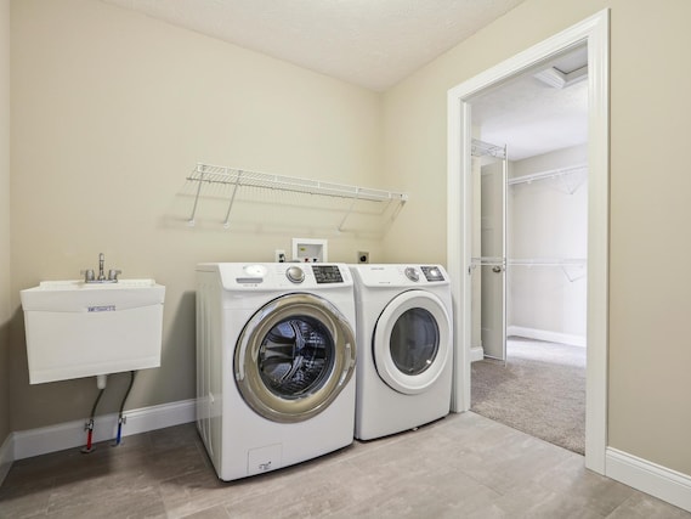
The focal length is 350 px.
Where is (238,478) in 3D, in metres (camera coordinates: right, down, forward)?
(-0.45, 0.91, 1.46)

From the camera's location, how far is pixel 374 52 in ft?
7.66

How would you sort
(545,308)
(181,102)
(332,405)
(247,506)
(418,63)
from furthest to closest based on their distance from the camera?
(545,308)
(418,63)
(181,102)
(332,405)
(247,506)

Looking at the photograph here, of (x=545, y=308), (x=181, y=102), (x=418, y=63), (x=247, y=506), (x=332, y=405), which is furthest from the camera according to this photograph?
(x=545, y=308)

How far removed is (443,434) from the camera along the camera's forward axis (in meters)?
1.93

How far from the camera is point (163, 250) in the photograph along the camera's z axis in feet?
6.52

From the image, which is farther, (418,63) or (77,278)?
(418,63)

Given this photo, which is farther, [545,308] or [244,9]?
[545,308]

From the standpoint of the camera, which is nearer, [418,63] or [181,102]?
[181,102]

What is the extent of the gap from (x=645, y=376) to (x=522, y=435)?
72 cm

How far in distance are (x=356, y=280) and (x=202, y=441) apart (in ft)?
3.79

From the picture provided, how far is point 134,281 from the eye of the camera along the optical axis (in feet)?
6.04

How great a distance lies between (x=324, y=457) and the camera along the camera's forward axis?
1.67 meters

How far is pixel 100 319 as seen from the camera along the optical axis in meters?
1.39

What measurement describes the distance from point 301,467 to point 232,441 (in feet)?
1.20

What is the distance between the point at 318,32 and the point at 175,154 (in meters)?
1.12

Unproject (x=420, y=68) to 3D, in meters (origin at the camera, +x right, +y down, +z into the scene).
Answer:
(0.53, -1.35, 2.51)

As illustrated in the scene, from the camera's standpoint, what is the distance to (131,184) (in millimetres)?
1905

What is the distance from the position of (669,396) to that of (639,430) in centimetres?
19

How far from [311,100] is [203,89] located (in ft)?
2.48

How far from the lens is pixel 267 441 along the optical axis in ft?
4.92

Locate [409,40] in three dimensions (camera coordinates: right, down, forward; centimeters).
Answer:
(40, -136, 220)

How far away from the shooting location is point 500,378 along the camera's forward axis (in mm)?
2892
